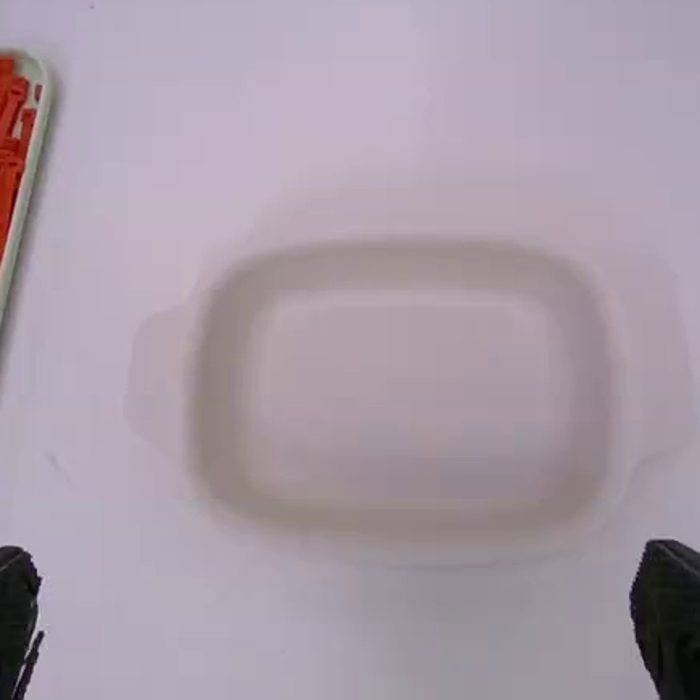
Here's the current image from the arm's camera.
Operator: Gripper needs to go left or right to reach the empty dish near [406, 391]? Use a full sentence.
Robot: In this image, the empty dish near [406, 391] sits on the gripper's right.
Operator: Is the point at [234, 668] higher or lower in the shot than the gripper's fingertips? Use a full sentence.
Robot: The point at [234, 668] is lower in the shot.
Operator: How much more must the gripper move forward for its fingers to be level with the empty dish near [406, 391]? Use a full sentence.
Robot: The forward distance from the fingertips along the gripper's axis to the empty dish near [406, 391] is 198 mm.
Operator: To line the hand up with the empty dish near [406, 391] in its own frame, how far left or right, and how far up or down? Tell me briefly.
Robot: Shift 33 mm right and 81 mm down.
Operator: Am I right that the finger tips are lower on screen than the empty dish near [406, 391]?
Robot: Yes.
